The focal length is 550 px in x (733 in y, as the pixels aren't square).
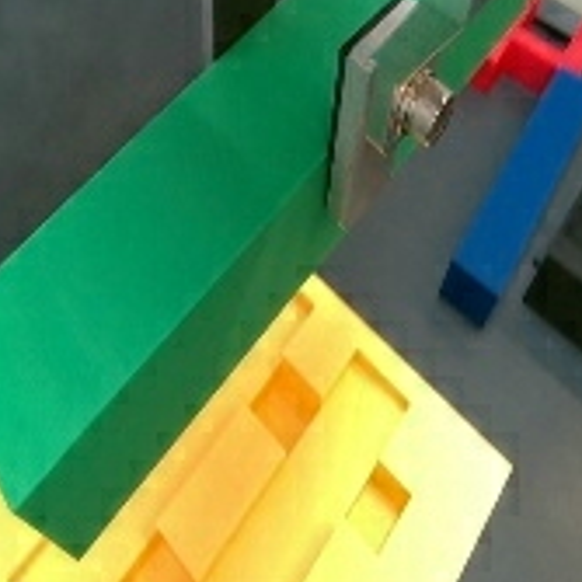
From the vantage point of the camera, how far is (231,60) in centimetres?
15.2

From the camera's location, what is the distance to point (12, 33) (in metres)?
0.37

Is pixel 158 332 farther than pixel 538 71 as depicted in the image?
No

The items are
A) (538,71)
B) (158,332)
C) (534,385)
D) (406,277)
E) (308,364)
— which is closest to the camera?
(158,332)

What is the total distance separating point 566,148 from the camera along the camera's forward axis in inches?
17.13

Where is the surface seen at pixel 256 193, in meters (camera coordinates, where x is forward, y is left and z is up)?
(0.135, 0.009, 0.018)

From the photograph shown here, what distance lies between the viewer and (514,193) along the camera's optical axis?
1.363 ft

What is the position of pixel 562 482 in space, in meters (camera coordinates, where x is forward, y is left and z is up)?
(0.371, -0.176, -0.093)

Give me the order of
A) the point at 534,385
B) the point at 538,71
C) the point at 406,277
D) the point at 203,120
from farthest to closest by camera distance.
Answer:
the point at 538,71 → the point at 406,277 → the point at 534,385 → the point at 203,120

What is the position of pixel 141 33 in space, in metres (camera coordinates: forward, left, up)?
(0.431, 0.123, 0.159)

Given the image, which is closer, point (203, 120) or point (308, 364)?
point (203, 120)

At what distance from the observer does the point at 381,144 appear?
4.77 inches

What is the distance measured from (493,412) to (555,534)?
0.214 feet

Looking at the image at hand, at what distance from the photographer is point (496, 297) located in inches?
15.08

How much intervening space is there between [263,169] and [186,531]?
203 millimetres

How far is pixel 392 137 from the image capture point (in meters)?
0.12

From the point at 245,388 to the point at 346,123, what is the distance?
0.751 ft

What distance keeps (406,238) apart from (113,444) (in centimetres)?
35.0

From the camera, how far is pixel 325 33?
0.16 meters

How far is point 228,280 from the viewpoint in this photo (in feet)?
0.43

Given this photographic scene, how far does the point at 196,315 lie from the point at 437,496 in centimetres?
22.4

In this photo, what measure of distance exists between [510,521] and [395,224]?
181 millimetres

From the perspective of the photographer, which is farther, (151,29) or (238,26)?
(151,29)
